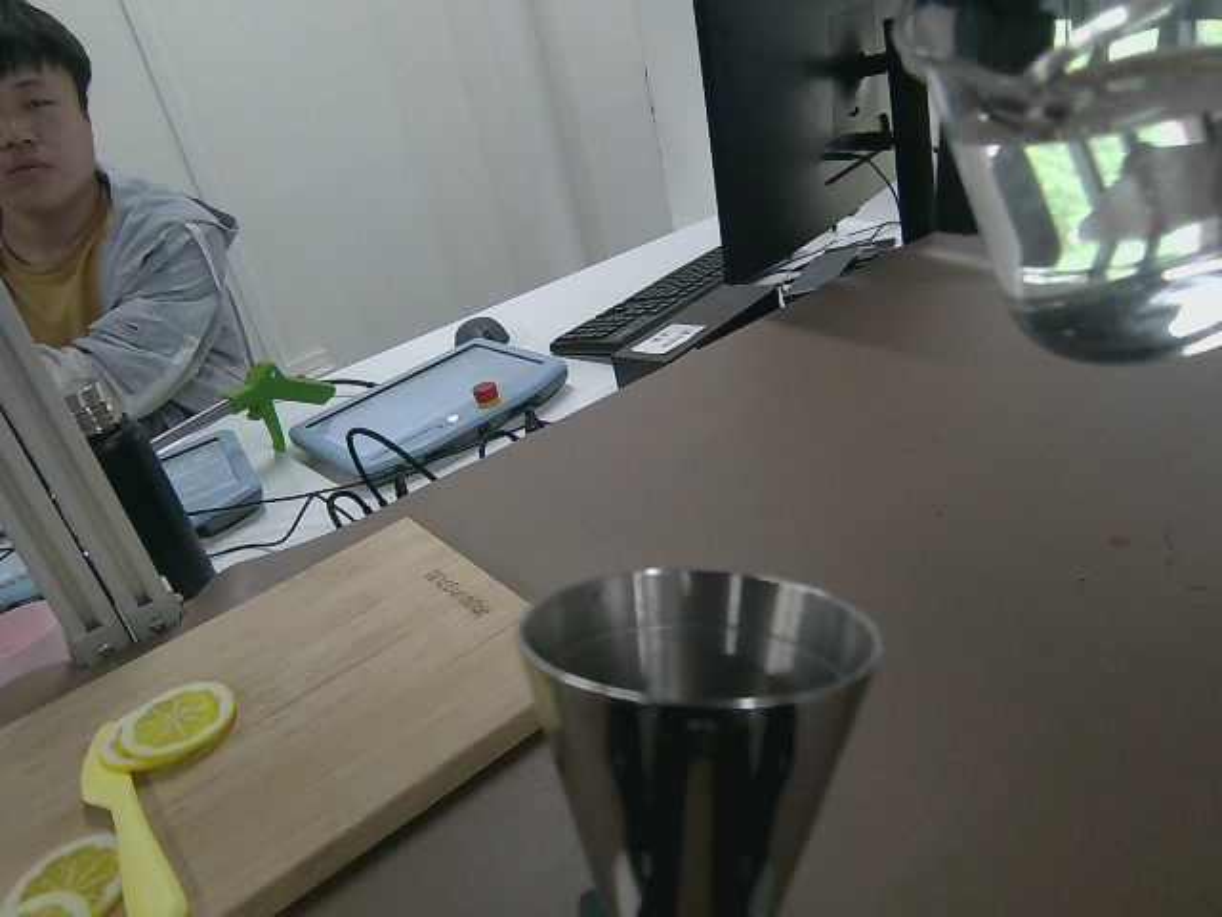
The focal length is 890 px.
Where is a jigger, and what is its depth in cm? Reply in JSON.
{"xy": [676, 797], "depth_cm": 10.2}
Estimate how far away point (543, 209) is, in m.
2.560
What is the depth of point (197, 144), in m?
2.272
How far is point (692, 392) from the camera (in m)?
0.767
